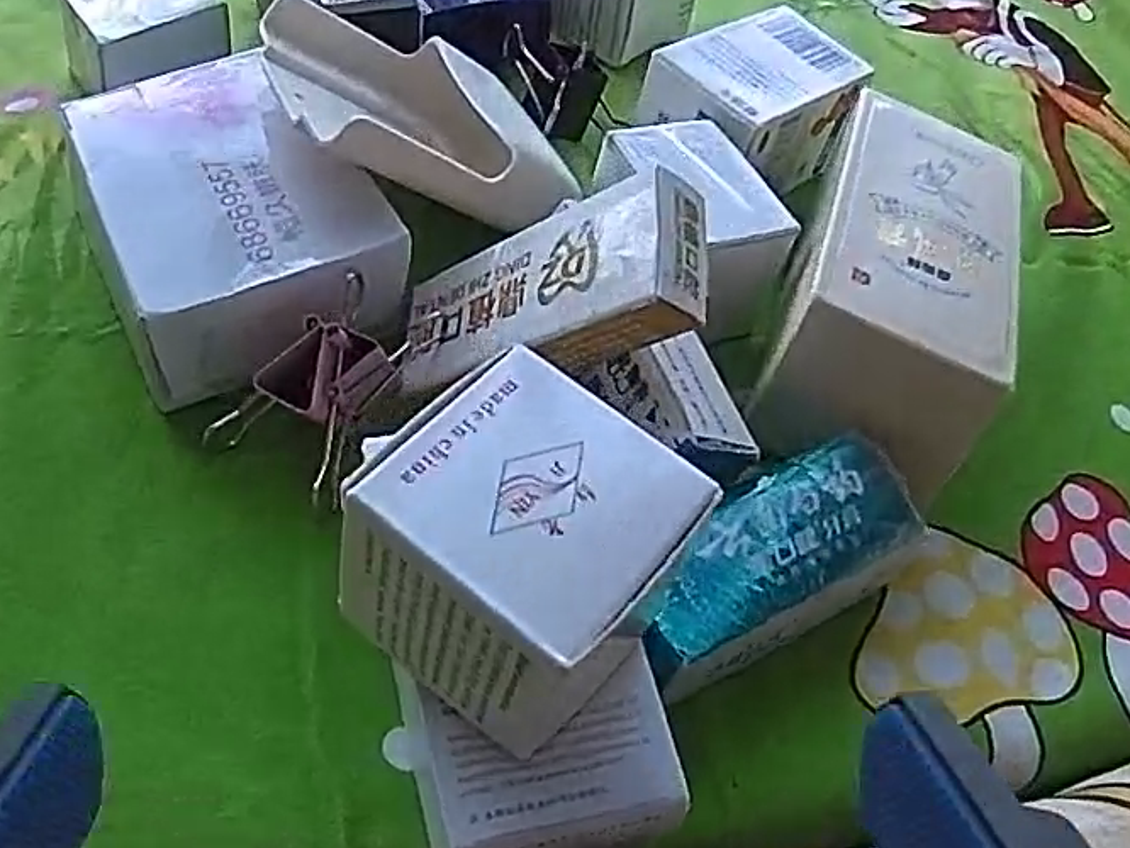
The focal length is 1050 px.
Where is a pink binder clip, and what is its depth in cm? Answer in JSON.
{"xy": [311, 367], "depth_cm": 22.3}
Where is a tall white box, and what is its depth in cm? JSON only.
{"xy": [901, 282], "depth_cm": 21.8}
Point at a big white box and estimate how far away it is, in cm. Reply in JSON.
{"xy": [223, 223], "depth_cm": 23.4}
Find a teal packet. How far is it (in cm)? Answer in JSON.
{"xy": [783, 555], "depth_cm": 20.2}
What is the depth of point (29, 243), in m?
0.270
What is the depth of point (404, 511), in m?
0.143
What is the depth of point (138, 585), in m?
0.214
